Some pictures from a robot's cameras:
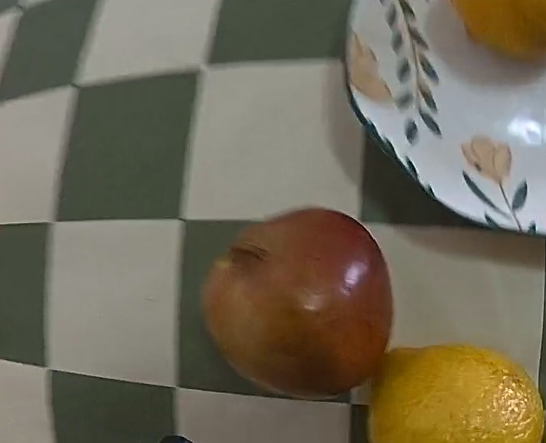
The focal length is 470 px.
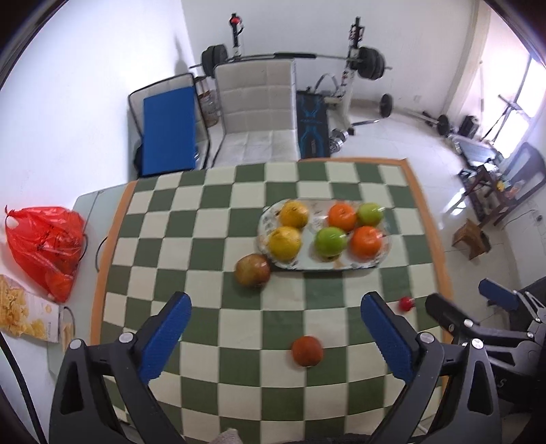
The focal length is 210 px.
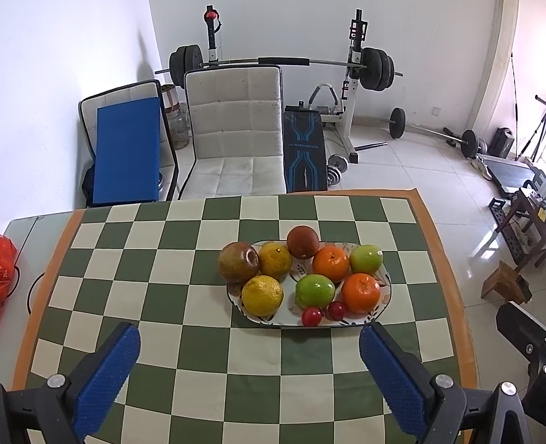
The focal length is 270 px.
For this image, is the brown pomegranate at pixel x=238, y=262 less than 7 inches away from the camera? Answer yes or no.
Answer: no
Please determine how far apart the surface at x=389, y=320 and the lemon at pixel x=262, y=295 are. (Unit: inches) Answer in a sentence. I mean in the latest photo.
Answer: distance from the surface at x=389, y=320 to the lemon at pixel x=262, y=295 is roughly 8.8 inches
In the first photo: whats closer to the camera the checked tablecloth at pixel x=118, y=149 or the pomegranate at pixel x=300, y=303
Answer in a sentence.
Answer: Of the checked tablecloth at pixel x=118, y=149 and the pomegranate at pixel x=300, y=303, nearest the camera position is the pomegranate.
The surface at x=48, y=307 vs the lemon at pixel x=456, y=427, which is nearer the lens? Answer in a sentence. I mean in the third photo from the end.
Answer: The nearer to the camera, of the surface at x=48, y=307 and the lemon at pixel x=456, y=427, is the lemon at pixel x=456, y=427.
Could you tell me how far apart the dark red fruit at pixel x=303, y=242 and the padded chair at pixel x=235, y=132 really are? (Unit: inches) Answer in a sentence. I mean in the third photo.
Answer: distance from the dark red fruit at pixel x=303, y=242 to the padded chair at pixel x=235, y=132 is roughly 32.7 inches
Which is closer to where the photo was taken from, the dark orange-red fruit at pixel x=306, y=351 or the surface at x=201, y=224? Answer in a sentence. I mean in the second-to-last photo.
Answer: Comparing the dark orange-red fruit at pixel x=306, y=351 and the surface at x=201, y=224, the smaller distance from the camera belongs to the dark orange-red fruit at pixel x=306, y=351.
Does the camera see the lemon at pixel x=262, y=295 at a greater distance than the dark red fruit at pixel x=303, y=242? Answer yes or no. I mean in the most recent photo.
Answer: no
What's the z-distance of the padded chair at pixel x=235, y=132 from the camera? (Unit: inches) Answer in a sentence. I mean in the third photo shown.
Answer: The depth at the padded chair at pixel x=235, y=132 is 43.6 inches.
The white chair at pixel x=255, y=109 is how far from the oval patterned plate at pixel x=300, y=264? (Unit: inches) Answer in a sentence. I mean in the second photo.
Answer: The white chair at pixel x=255, y=109 lies at a distance from the oval patterned plate at pixel x=300, y=264 of about 36.1 inches.
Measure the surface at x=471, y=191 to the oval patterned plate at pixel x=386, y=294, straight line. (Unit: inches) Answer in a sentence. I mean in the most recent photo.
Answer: The distance separating the surface at x=471, y=191 and the oval patterned plate at pixel x=386, y=294 is roughly 80.9 inches.
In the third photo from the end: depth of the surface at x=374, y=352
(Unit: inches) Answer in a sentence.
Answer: The camera sees the surface at x=374, y=352 at a depth of 5.5 inches.
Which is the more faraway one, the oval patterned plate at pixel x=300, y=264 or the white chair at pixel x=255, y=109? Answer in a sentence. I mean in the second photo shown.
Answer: In terms of distance to the camera, between the oval patterned plate at pixel x=300, y=264 and the white chair at pixel x=255, y=109 the larger belongs to the white chair.
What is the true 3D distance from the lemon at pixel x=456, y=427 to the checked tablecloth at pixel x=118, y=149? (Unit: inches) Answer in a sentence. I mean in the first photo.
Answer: From the lemon at pixel x=456, y=427 to the checked tablecloth at pixel x=118, y=149 it is 7.7 inches.
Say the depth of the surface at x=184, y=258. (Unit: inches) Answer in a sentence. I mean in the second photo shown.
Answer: The depth of the surface at x=184, y=258 is 16.5 inches.
